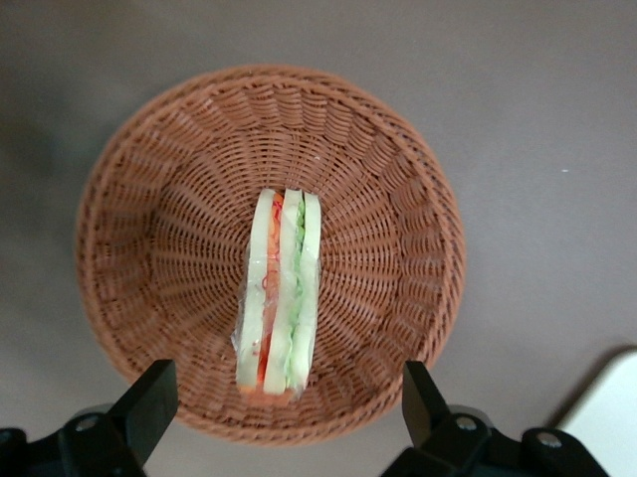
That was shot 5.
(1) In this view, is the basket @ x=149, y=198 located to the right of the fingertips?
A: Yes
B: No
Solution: B
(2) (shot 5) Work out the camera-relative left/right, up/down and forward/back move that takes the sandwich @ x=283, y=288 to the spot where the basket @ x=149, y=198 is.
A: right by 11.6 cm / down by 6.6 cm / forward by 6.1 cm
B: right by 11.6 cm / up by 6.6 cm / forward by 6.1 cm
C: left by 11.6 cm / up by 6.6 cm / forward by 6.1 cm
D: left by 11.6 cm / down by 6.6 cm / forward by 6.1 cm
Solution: C
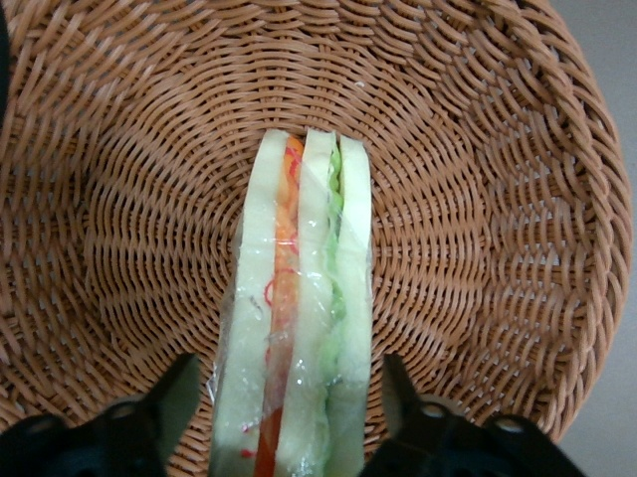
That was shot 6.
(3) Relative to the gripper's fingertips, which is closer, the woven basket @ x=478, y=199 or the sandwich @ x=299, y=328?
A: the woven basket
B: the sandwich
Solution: B
